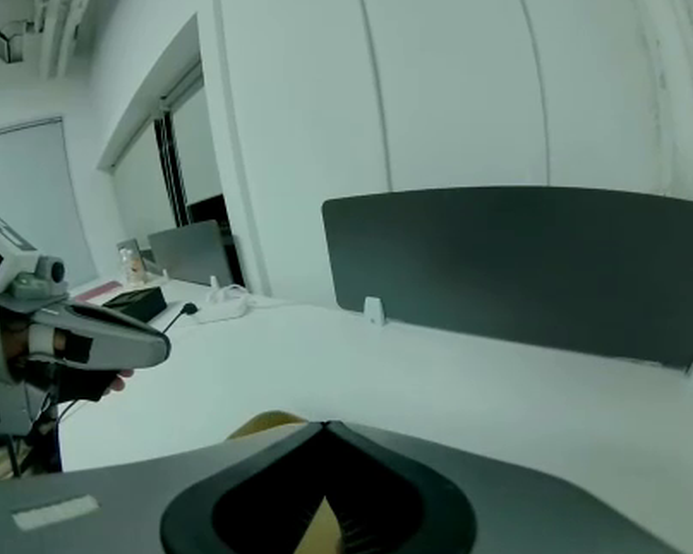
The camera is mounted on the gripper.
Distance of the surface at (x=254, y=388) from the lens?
approximately 374 mm
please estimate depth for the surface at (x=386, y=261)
approximately 463 mm
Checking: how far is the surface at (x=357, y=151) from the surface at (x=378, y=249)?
approximately 239 mm
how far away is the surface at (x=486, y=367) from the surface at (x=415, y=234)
approximately 234 mm
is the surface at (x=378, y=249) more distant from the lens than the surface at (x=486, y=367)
yes
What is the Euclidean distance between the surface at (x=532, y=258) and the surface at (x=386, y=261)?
approximately 233 mm
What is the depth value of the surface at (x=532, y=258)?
approximately 327 mm
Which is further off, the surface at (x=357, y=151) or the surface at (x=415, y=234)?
the surface at (x=357, y=151)
